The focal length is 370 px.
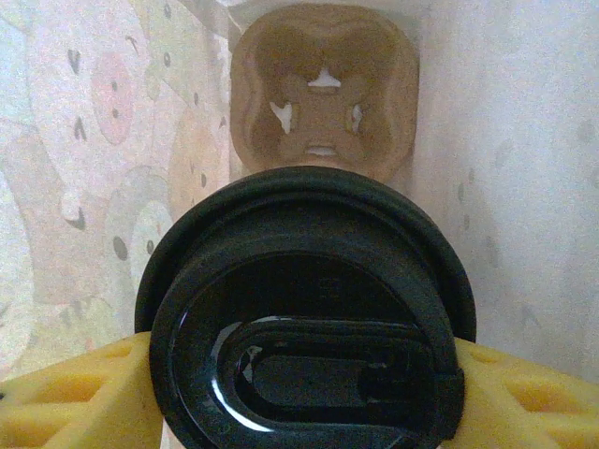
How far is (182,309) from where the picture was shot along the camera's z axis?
0.248ft

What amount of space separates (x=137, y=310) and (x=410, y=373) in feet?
0.22

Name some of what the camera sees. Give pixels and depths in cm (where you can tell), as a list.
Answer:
- brown cup carrier (323, 104)
- patterned gift bag (94, 187)
- takeout coffee (304, 310): 7.7 cm

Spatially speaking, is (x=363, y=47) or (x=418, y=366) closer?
(x=418, y=366)

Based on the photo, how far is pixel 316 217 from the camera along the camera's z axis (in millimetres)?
78

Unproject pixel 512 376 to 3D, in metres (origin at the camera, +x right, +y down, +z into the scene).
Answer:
(0.042, 0.029, 0.071)

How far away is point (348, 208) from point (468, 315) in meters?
0.04

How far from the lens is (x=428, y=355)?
0.07m

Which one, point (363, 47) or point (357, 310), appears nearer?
point (357, 310)

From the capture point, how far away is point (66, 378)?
7.1 cm

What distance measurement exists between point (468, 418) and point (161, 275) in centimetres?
7.5

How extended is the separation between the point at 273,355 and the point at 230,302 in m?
0.01

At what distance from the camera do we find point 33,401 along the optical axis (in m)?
0.07

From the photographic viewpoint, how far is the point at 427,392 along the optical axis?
76 mm

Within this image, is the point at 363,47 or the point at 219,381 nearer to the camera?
the point at 219,381

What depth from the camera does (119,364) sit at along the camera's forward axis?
7.6cm

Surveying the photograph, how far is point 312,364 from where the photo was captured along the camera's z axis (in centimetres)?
7.8

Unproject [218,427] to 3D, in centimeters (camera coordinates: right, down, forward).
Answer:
(-1.8, 4.6, 8.3)
